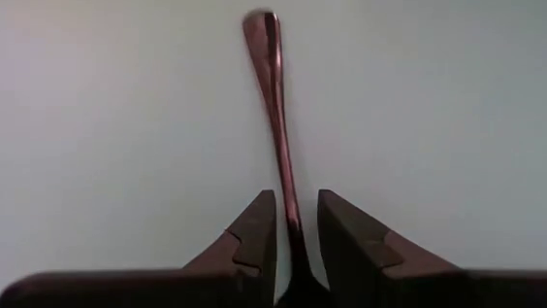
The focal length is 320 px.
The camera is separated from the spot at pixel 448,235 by 11.3 centimeters.
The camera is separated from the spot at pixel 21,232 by 11.7 centimeters.
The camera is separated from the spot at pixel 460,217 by 11.5 centimeters.
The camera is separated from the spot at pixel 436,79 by 13.4 centimeters.
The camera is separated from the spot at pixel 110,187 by 12.2 centimeters.
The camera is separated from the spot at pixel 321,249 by 9.9 centimeters.
